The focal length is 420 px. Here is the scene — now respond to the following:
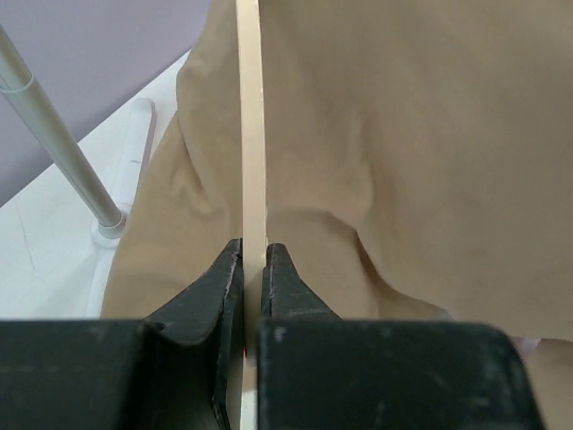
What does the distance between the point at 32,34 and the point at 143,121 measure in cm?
15.6

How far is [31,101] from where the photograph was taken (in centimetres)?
27.0

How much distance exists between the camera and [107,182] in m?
0.516

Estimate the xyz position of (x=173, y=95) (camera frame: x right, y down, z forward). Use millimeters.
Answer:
(-162, -171, 586)

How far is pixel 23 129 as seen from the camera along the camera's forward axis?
0.486 meters

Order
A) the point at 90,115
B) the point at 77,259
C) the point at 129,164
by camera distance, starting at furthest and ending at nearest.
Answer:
the point at 90,115 > the point at 129,164 > the point at 77,259

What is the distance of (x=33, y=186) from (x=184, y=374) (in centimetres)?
56.4

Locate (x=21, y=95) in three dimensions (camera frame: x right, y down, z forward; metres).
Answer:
(-0.173, -0.078, 0.262)

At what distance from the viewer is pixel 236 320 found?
8.1cm

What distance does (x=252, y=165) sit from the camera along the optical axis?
118mm

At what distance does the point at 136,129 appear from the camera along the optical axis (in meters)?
0.536

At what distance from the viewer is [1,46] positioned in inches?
9.22

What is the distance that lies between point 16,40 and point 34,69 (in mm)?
38

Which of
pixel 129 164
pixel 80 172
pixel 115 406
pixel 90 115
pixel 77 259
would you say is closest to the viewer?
pixel 115 406

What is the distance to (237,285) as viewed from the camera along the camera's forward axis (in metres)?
0.104

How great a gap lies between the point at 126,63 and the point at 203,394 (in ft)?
1.913

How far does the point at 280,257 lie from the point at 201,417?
0.069 meters

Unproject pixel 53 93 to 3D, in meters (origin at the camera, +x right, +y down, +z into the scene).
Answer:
(-0.282, -0.147, 0.489)

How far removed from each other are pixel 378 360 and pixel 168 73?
0.638 metres

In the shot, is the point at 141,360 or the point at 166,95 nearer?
the point at 141,360

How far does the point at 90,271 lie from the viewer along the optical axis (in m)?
0.468

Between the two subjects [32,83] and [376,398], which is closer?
[376,398]
